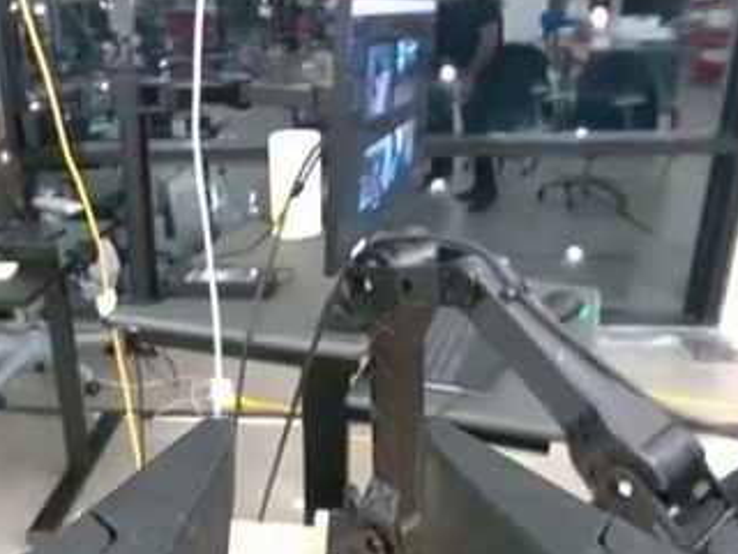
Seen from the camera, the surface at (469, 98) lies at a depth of 11.8 feet.
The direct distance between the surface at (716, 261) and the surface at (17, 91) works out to 10.9 feet.
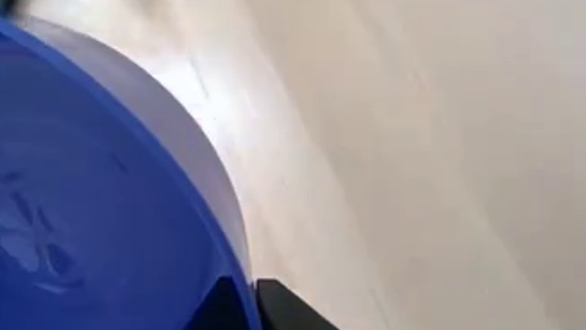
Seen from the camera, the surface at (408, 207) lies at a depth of 0.7 feet.
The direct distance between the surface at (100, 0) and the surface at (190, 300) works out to 1.2 feet.
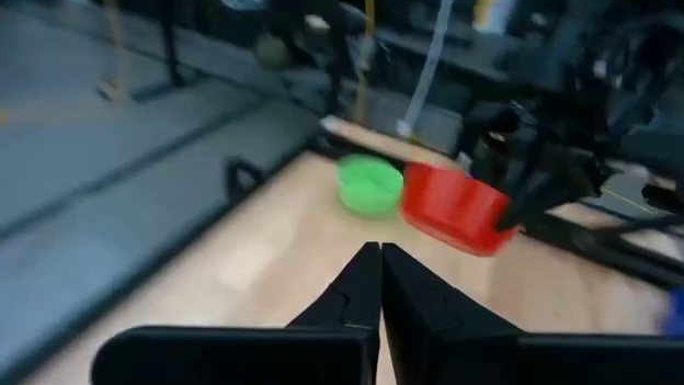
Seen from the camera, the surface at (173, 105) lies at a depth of 8.6 feet.
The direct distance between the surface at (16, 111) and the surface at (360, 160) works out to 8.7 feet.
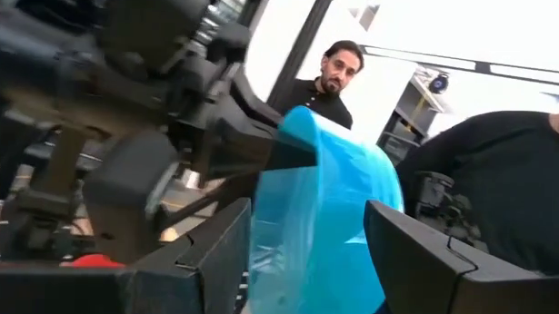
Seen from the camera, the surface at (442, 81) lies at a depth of 12.6 feet.
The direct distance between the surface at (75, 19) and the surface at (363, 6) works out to 11.9 feet.
